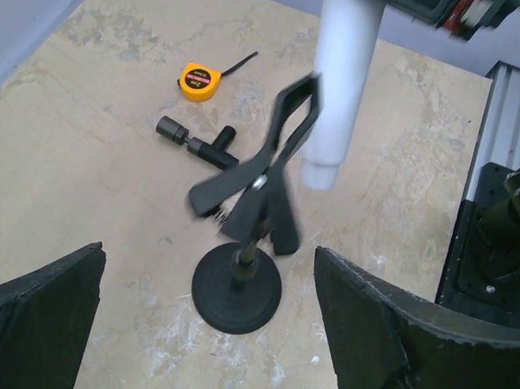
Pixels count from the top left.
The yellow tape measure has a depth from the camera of 21.2 inches.
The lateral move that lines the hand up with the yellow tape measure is 1.3 inches to the left.
